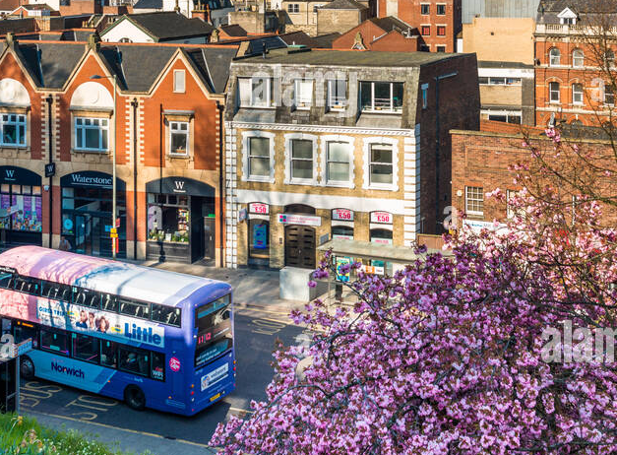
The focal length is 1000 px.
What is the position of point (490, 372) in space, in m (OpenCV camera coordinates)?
(2.41, 1.91, 13.46)

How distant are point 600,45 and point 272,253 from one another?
31.9 metres

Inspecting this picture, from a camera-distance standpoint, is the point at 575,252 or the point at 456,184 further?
the point at 456,184

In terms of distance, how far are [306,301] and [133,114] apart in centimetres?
1387

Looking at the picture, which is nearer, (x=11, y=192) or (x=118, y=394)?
(x=118, y=394)

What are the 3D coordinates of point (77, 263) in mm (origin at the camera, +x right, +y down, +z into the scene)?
(-7425, 1137, 32299)

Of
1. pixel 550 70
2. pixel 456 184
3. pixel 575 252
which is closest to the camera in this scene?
pixel 575 252

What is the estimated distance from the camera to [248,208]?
156 feet

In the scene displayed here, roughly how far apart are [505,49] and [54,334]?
54.5m

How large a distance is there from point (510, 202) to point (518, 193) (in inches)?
75.8

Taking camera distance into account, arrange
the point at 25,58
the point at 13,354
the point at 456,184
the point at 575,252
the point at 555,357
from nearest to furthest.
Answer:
the point at 555,357, the point at 575,252, the point at 13,354, the point at 456,184, the point at 25,58

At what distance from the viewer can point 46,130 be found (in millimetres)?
50640

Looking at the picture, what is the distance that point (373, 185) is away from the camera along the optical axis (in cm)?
4522

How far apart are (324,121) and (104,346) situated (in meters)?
18.1

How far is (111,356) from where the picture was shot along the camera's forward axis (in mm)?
31274

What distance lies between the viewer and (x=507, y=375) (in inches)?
527

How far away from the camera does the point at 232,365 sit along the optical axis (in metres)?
31.9

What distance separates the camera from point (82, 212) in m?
50.4

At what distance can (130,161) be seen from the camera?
4943 cm

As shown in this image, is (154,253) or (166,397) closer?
(166,397)

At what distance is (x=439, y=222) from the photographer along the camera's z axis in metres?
46.3

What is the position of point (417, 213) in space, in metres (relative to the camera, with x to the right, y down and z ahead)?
(4.88, -0.65, 44.80)

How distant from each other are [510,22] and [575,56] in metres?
14.8
